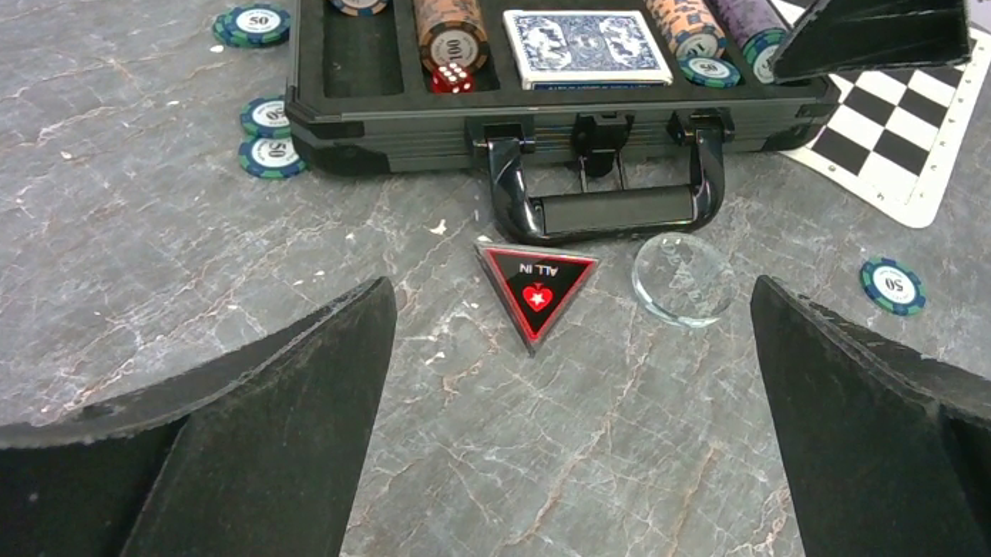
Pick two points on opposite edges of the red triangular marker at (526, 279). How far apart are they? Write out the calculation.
True span ≈ 5.9 cm
Endpoints: (477, 244), (566, 308)
Apparent span = sqrt((566 - 477)^2 + (308 - 244)^2) = 110 px
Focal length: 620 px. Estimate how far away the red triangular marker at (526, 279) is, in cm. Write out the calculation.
Depth = focal length * true span / apparent span = 620 * 5.9 / 110 = 33.3 cm
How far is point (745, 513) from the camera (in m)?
0.269
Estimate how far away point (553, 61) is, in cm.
35.2
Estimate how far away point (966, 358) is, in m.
0.347
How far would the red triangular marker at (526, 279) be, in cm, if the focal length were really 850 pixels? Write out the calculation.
Depth = focal length * true span / apparent span = 850 * 5.9 / 110 = 45.6 cm
